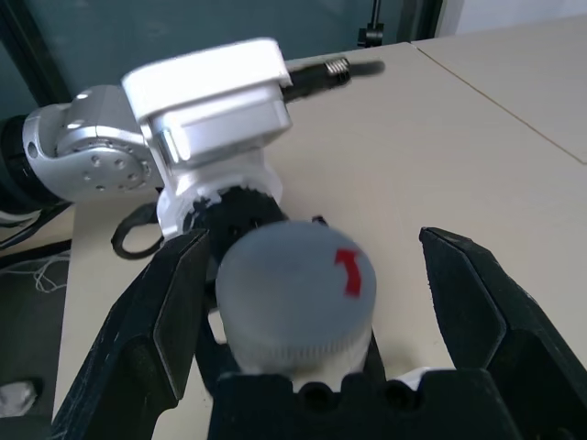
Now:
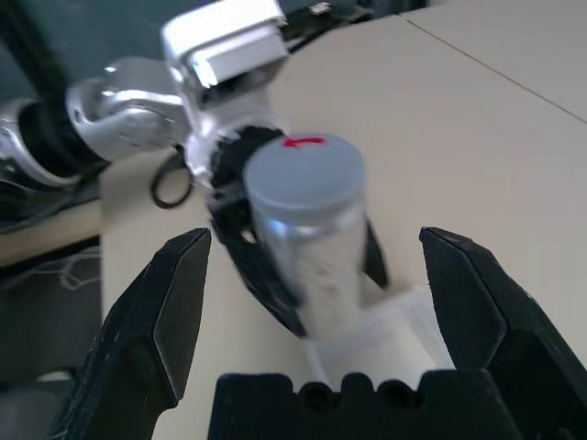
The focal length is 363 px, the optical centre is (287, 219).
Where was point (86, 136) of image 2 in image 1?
[42, 173]
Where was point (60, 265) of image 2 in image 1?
[37, 266]
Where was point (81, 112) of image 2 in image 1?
[37, 146]
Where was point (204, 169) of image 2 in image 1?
[175, 229]
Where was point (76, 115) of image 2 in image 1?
[31, 149]
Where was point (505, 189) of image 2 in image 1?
[511, 245]
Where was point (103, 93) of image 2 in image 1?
[66, 125]
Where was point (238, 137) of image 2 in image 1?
[218, 199]
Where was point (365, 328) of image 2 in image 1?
hidden
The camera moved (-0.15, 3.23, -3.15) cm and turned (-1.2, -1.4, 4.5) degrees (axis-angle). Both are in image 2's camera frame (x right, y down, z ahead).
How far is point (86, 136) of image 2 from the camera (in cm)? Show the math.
In image 1: (42, 173)
Lens distortion: small
With the camera's turn undone = (42, 173) rotated by (1.2, 1.4, -4.5) degrees = (51, 185)
Parallax in y = 185 − 136 = 49 px
Pixels from centre = 185 − 219 = -34 px
Depth = (focal length × move down − pixels from centre × move ahead) ÷ parallax = (363 × 3.23 − (-34) × (-3.15)) ÷ 49 = (1172.49 − 107.1) ÷ 49 = 1065.39 ÷ 49 = 21.7 cm
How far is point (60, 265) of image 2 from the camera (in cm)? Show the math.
In image 1: (37, 266)
Lens distortion: small
With the camera's turn undone = (37, 266) rotated by (1.2, 1.4, -4.5) degrees = (55, 276)
Parallax in y = 276 − 265 = 11 px
Pixels from centre = 276 − 219 = 57 px
Depth = (focal length × move down − pixels from centre × move ahead) ÷ parallax = (363 × 3.23 − 57 × (-3.15)) ÷ 11 = (1172.49 − (-179.55)) ÷ 11 = 1352.04 ÷ 11 = 122.9 cm
